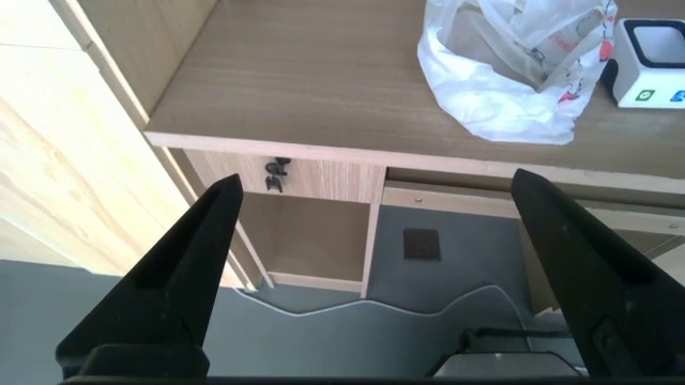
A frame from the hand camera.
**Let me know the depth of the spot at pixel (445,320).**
102.2 centimeters or so.

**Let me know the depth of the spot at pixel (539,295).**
100.4 centimeters or so.

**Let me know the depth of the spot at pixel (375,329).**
101.0 centimeters or so.

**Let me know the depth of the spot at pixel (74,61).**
38.3 centimeters or so.

